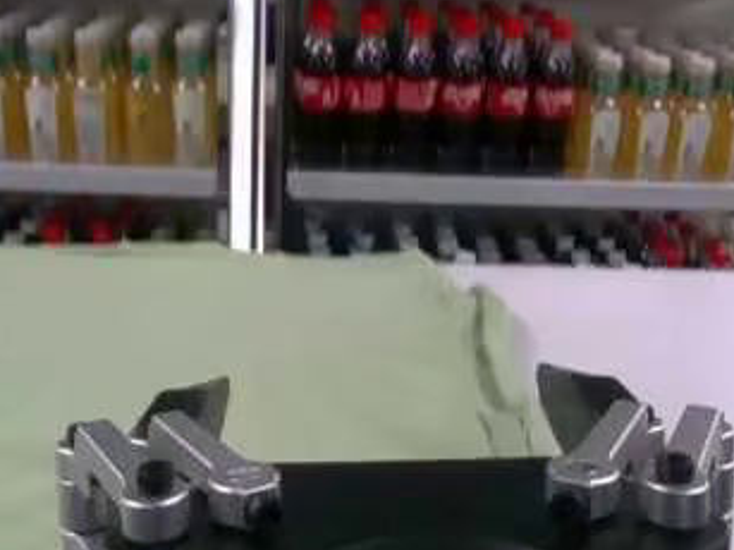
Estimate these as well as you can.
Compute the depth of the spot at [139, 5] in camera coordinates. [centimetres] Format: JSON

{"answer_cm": 87.8}

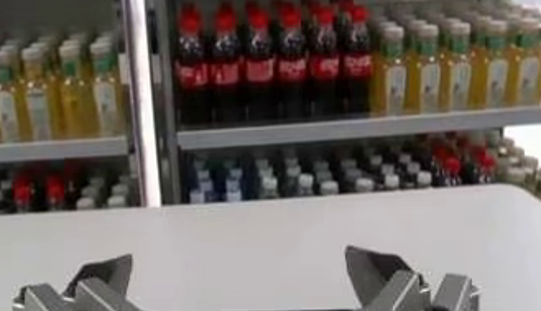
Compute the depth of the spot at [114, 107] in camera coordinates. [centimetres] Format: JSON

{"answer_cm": 114.3}

